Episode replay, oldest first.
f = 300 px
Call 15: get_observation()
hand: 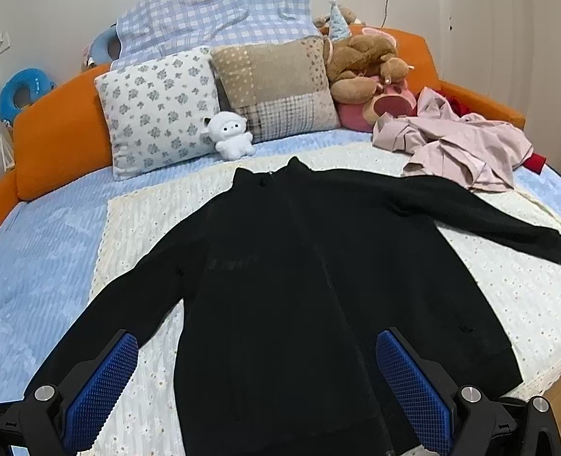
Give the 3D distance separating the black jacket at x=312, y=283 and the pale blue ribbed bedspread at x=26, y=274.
Between the black jacket at x=312, y=283 and the pale blue ribbed bedspread at x=26, y=274, the distance is 28.8 inches.

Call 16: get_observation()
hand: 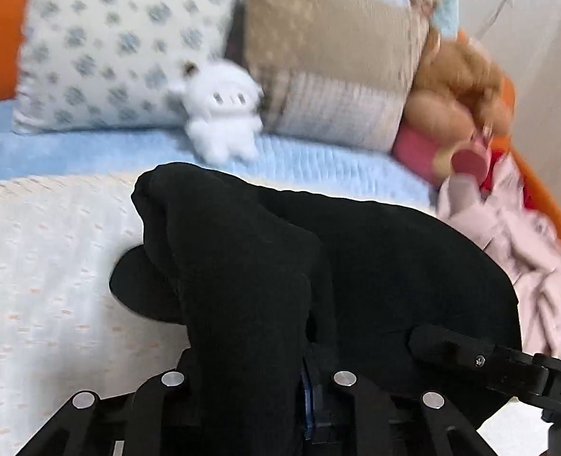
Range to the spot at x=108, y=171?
The spot at x=108, y=171 has a depth from the camera of 15.3 inches.

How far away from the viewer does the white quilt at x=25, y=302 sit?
The white quilt at x=25, y=302 appears at a camera distance of 8.7 inches.

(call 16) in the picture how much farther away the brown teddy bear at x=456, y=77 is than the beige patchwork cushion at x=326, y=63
The depth offset of the brown teddy bear at x=456, y=77 relative to the beige patchwork cushion at x=326, y=63 is 3.1 inches.

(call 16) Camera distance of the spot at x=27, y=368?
By my estimate, the spot at x=27, y=368 is 7.2 inches from the camera.

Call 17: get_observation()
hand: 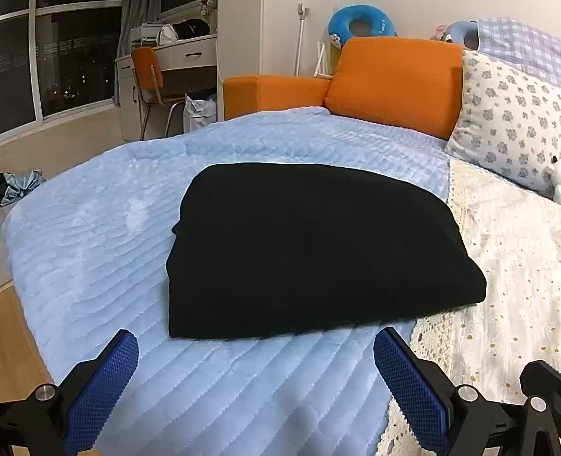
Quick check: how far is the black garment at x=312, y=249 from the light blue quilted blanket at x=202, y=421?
As the crow flies, the black garment at x=312, y=249 to the light blue quilted blanket at x=202, y=421 is 5.7 inches.

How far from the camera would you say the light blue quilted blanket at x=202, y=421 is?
Looking through the camera, the light blue quilted blanket at x=202, y=421 is about 5.6 inches away.

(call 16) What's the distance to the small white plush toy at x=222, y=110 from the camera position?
The camera is separated from the small white plush toy at x=222, y=110 by 17.2 inches.

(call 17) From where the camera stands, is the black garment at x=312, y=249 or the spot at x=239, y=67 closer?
In the depth comparison of the black garment at x=312, y=249 and the spot at x=239, y=67, the closer one is the black garment at x=312, y=249.

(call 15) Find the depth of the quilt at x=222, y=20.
Relative to the camera, the quilt at x=222, y=20 sits at a depth of 38.7 inches.

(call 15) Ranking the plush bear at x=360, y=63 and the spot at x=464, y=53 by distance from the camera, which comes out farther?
Given the plush bear at x=360, y=63 and the spot at x=464, y=53, the farther one from the lens is the spot at x=464, y=53.

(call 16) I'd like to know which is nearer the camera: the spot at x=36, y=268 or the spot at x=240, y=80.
Of the spot at x=36, y=268 and the spot at x=240, y=80, the camera is closer to the spot at x=36, y=268.

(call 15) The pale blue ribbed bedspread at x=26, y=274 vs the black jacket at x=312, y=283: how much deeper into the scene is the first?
Seen from the camera, the pale blue ribbed bedspread at x=26, y=274 lies further off than the black jacket at x=312, y=283 by about 3.5 inches.

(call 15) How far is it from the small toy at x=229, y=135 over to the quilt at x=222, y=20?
The segment joining the small toy at x=229, y=135 and the quilt at x=222, y=20 has a length of 22.5 inches.

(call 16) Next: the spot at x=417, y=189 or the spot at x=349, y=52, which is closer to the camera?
For the spot at x=417, y=189 versus the spot at x=349, y=52, closer to the camera is the spot at x=349, y=52.

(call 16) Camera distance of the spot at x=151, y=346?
The estimated depth of the spot at x=151, y=346 from the camera is 9.8 inches.

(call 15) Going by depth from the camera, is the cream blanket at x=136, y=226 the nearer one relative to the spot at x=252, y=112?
Yes.

